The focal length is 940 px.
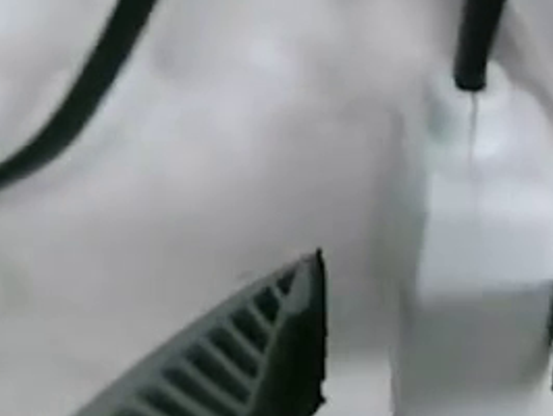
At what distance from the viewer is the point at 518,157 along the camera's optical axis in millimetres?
115

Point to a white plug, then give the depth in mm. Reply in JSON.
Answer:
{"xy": [470, 240], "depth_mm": 115}

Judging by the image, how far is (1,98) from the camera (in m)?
0.13

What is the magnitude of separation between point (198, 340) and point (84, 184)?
0.04 metres

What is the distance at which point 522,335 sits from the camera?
12.3 centimetres

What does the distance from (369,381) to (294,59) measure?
0.06m

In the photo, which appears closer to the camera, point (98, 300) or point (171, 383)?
point (171, 383)

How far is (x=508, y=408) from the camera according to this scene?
13.1 centimetres

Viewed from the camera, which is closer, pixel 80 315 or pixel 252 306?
pixel 252 306

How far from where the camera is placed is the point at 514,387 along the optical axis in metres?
0.13

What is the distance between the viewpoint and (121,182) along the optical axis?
0.14m

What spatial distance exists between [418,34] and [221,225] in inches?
1.67

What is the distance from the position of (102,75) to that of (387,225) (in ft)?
0.16

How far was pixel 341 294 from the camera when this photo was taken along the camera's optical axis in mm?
152

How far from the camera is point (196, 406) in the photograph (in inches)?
3.85

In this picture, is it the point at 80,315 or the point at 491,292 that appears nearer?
the point at 491,292

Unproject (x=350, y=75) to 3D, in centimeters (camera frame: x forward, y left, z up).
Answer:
(12.8, -1.0, 1.8)

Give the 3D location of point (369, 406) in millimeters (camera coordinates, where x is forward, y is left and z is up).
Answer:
(167, -16, -34)
